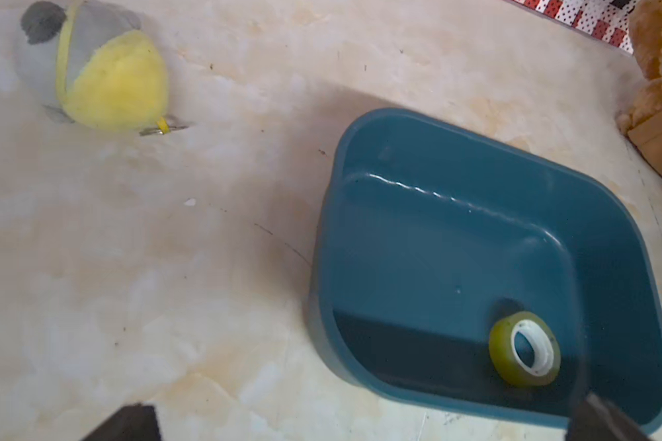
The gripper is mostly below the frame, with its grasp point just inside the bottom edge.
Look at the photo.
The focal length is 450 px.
Looking at the image, how far left or right of the fingertips is the yellowish tape roll located at (x=537, y=373)? -> I'd say 120 mm right.
If the gripper moves 78 mm in the direction it points, is it still short of the yellowish tape roll located at (x=537, y=373), or not? Yes or no? -> yes
